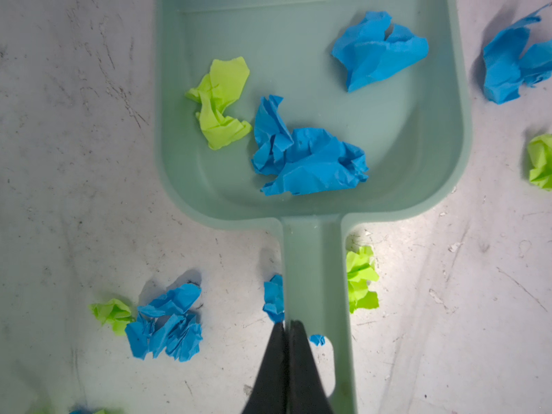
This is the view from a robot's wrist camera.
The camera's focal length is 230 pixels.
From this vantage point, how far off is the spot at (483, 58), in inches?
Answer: 4.7 inches.
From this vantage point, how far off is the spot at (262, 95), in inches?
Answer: 5.4 inches.
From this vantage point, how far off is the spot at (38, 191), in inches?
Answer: 6.8 inches.
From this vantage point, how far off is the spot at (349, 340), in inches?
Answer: 3.5 inches.
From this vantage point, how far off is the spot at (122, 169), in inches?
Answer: 6.3 inches.
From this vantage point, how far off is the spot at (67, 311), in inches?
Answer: 7.4 inches.
